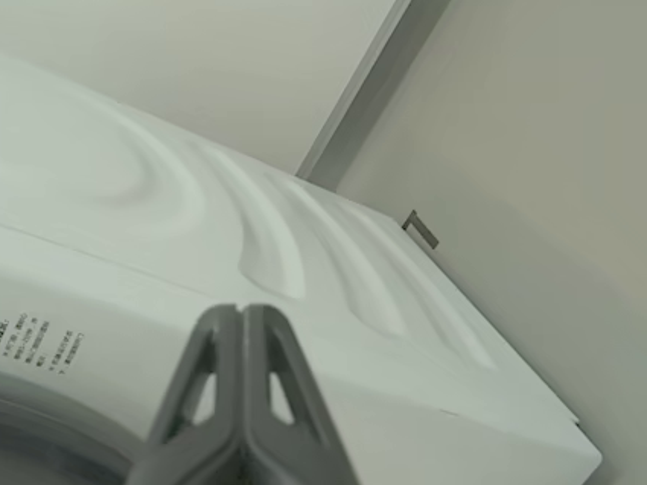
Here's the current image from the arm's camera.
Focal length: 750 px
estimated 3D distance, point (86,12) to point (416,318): 542 mm
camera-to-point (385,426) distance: 460 mm
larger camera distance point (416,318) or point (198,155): point (198,155)
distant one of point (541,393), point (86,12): point (86,12)
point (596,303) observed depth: 633 mm
